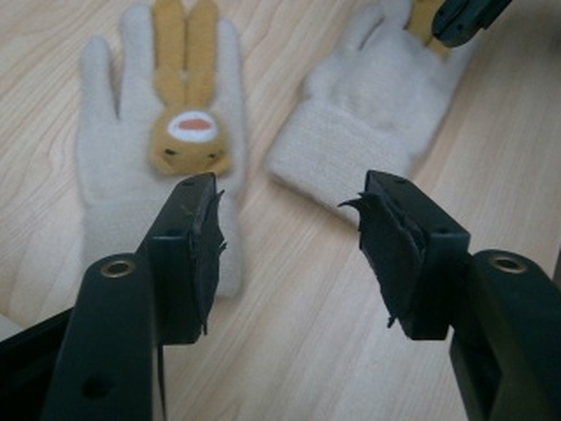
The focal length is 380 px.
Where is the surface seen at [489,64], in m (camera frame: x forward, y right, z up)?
(0.282, 0.153, 0.107)

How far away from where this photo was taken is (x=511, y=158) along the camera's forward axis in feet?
0.832

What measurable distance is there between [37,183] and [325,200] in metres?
0.156

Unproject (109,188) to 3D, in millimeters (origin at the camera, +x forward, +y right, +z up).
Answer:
(194, -89, 11)

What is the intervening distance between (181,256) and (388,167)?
16.4cm

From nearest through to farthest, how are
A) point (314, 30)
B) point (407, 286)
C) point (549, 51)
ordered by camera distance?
point (407, 286) < point (314, 30) < point (549, 51)

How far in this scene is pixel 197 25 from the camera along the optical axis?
0.787 ft

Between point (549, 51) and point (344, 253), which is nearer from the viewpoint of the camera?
point (344, 253)

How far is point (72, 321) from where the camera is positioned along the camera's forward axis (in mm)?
60

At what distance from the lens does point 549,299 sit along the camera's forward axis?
6.6cm

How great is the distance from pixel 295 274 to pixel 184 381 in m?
0.074

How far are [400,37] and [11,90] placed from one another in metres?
0.241

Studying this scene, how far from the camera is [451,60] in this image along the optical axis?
0.258m

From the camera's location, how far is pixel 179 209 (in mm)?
90

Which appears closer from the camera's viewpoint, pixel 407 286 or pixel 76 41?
pixel 407 286

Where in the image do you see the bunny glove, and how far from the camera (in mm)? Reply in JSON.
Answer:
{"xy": [158, 149], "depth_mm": 193}

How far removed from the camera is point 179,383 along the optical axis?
173 millimetres

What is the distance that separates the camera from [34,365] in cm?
6.5
